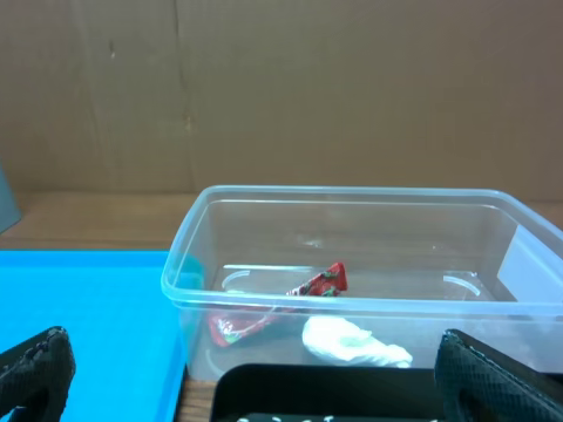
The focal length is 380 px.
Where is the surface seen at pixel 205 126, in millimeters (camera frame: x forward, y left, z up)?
(588, 119, 133)

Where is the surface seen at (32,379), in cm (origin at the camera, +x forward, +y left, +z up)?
(7.5, 5.2, -3.5)

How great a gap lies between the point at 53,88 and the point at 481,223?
0.62m

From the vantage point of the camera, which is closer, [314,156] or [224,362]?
[224,362]

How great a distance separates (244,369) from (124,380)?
10.9 cm

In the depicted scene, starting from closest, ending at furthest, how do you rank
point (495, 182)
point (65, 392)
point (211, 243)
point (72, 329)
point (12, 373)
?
point (12, 373)
point (65, 392)
point (72, 329)
point (211, 243)
point (495, 182)

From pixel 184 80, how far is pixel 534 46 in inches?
19.00

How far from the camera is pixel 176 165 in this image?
621 millimetres

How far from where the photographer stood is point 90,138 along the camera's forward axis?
601 millimetres

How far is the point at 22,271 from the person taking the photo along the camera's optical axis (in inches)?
16.68

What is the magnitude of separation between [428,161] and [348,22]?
241mm

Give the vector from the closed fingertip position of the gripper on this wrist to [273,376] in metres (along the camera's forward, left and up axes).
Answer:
(0.171, -0.002, -0.081)

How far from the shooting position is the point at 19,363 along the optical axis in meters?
0.07

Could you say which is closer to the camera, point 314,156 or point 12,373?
point 12,373

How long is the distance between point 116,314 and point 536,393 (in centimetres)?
36.8

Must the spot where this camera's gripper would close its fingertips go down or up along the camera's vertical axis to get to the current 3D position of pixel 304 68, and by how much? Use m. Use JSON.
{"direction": "up", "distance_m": 0.238}

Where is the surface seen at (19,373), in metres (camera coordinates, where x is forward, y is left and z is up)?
(0.071, 0.052, -0.032)

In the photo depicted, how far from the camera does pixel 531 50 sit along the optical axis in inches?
21.00

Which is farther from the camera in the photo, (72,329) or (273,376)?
(72,329)

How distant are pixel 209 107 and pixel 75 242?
0.27 metres

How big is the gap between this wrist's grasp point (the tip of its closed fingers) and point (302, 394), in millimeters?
203

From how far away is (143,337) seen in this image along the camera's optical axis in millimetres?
338

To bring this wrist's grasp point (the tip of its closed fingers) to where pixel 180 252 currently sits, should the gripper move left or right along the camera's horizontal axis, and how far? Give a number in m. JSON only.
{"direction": "left", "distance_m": 0.073}

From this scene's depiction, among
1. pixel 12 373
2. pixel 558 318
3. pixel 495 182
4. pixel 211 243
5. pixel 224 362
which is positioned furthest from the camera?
pixel 495 182

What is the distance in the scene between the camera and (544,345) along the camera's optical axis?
266 millimetres

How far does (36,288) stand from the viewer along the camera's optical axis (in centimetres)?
39.5

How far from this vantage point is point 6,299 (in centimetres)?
37.8
